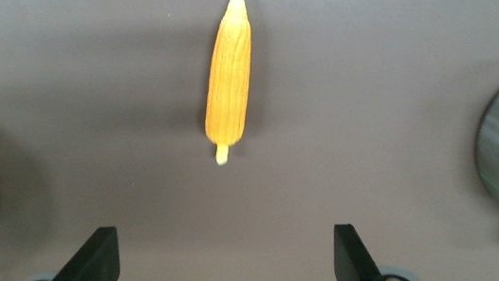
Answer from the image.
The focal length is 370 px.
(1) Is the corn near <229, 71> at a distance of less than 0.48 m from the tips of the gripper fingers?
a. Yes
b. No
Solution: a.
